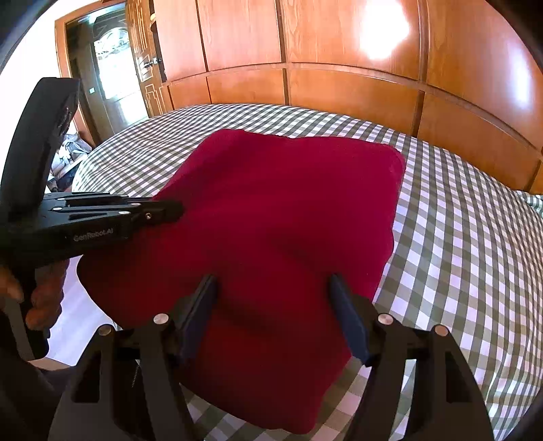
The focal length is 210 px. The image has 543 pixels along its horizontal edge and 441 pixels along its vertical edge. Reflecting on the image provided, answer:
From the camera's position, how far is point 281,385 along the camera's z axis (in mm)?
77

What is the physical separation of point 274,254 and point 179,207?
0.084 m

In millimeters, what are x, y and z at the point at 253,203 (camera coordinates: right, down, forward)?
(-10, -16, 147)

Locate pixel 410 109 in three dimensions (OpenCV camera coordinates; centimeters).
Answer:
(35.0, -28.6, 35.3)

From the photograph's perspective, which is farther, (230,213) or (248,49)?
(248,49)

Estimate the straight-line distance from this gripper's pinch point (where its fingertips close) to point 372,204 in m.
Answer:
0.092

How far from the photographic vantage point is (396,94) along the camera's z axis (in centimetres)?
35.2

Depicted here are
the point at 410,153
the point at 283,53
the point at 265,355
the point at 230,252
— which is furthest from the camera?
the point at 283,53

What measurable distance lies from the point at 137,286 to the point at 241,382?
84mm

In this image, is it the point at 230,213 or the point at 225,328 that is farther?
the point at 230,213

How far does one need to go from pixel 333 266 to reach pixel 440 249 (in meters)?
0.152

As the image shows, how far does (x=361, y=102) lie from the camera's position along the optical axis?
1.405 feet

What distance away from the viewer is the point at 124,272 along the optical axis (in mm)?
112

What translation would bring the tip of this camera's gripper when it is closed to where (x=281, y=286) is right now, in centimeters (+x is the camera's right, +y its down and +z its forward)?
(0.6, -0.4, -2.2)

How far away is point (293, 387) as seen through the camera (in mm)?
77

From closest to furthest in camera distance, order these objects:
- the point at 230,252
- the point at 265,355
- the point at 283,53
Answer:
1. the point at 265,355
2. the point at 230,252
3. the point at 283,53

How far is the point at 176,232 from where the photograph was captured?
0.136 meters

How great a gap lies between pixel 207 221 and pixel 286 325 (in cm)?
8.8

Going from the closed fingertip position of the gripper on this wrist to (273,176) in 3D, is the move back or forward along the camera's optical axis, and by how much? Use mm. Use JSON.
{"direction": "forward", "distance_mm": 36}

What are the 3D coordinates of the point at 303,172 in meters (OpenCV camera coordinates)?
(0.029, -0.044, 0.163)

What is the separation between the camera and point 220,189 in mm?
163

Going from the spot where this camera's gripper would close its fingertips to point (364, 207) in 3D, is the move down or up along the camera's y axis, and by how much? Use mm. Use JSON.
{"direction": "up", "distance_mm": 49}

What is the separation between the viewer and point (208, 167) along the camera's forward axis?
0.593ft

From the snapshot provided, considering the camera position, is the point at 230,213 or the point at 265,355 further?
the point at 230,213

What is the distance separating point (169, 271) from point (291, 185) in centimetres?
10.6

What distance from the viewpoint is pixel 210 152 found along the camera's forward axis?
18.9cm

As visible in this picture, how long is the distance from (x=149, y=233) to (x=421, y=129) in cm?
57.3
